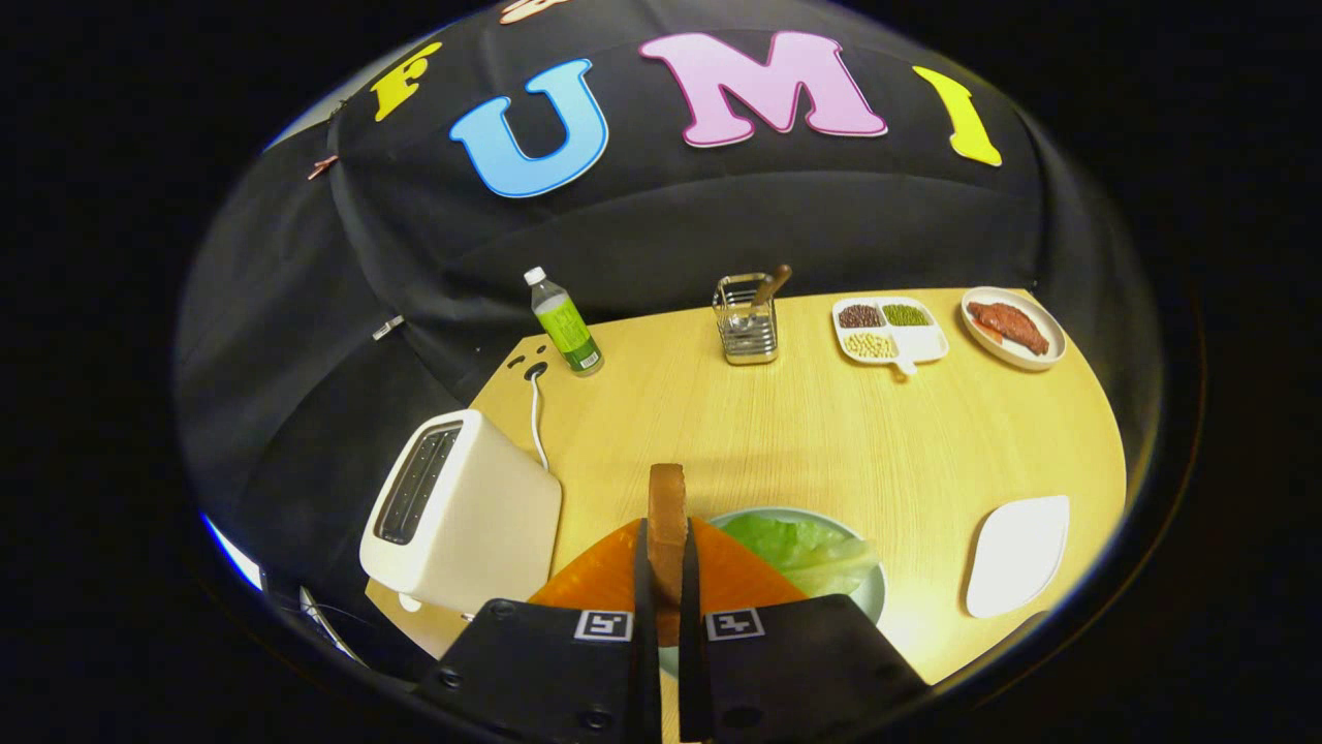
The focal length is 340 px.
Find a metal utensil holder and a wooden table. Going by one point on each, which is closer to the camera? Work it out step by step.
Metal utensil holder: pixel (746, 320), depth: about 42.1 cm
Wooden table: pixel (826, 434), depth: about 33.4 cm
Comparison: 33.4 < 42.1
Closer: wooden table
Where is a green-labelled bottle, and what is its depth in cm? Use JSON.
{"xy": [564, 322], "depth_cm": 50.7}
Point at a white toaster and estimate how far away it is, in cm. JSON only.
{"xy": [460, 512], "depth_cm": 20.0}
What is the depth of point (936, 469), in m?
0.250
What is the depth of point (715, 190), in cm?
48.3
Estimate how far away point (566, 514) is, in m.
0.350
